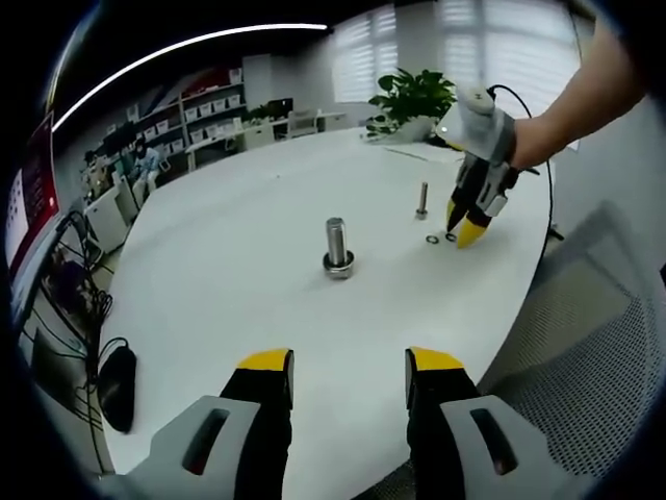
> What's the camera depth reading for the potted plant near <415, 99>? Measure in m.
0.747 m
> How far from the thinner bolt near <421, 200> is the potted plant near <415, 99>? Measure in m.
0.733 m
> If I'm looking through this camera, how far away is the point at <481, 195>? Measure in m.
0.226 m
> If you stretched a string from the round white table near <229, 241> straight to the large threaded stud near <335, 248>, how long would it be? Measure in m.
0.205 m
> Would you say the large threaded stud near <335, 248> sits under 0.4 m away from the camera?
yes
> From where the camera sits, does the round white table near <229, 241> lie nearer than the point at <332, 399>?
no
> Would you say the point at <382, 178> is behind the thinner bolt near <421, 200>, depth-wise, from the camera's view?
yes
